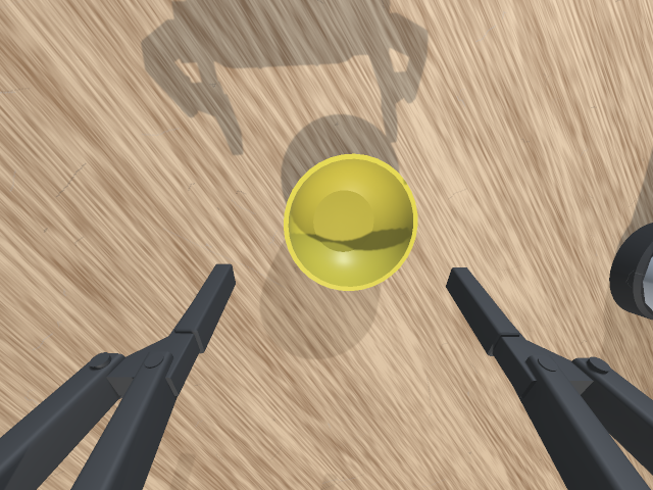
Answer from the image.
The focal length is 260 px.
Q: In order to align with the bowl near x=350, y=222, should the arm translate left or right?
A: Right
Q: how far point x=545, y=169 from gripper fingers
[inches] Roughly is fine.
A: 8 in
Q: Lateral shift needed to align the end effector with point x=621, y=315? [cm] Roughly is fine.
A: Right by 28 cm
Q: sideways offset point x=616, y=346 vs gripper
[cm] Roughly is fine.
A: Right by 28 cm
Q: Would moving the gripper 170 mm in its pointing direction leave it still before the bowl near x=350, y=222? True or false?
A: False
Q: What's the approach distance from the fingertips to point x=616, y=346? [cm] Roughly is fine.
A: 7 cm
